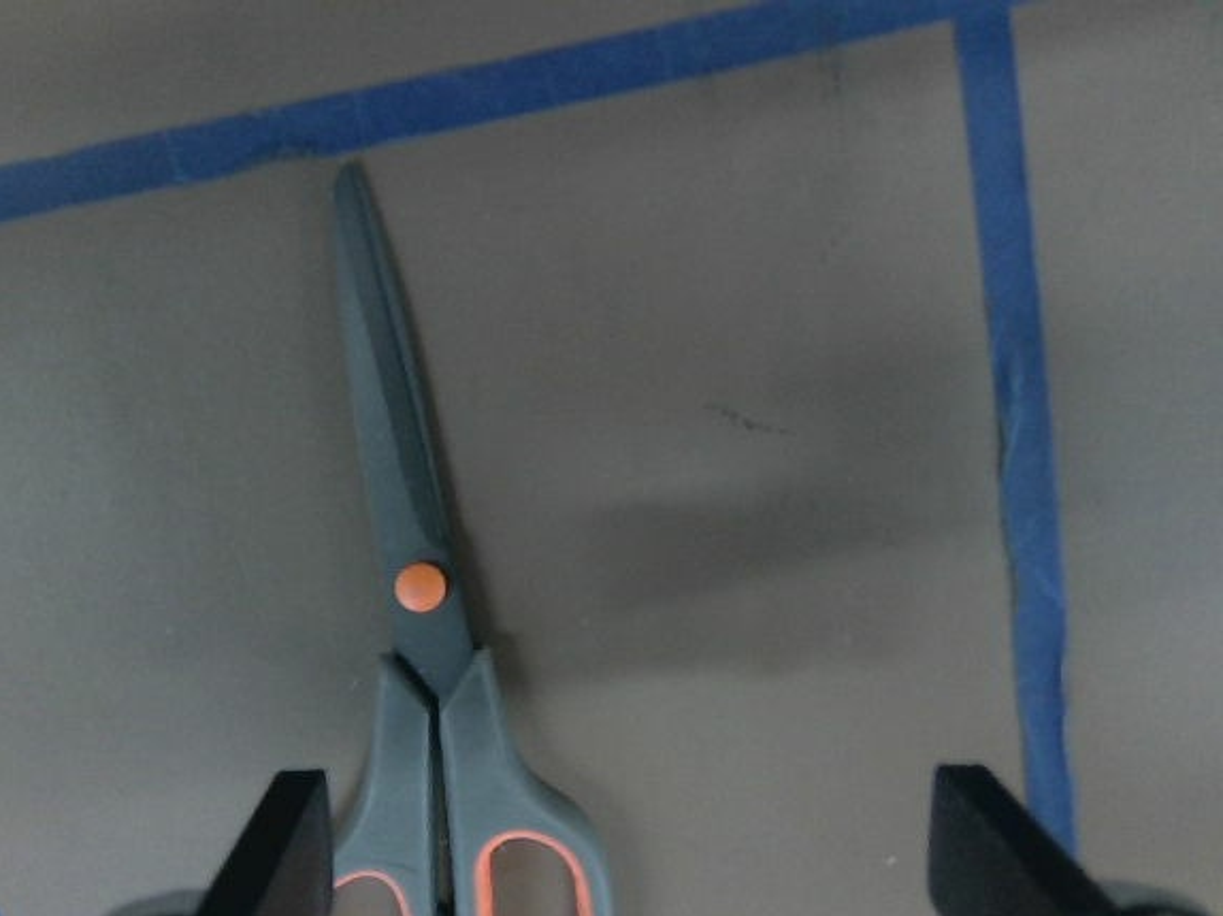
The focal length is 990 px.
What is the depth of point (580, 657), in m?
0.204
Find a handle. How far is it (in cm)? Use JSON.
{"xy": [501, 804], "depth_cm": 20.0}
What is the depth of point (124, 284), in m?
0.190
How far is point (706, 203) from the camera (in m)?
0.184
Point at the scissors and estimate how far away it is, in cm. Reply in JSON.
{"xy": [444, 750], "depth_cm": 20.0}
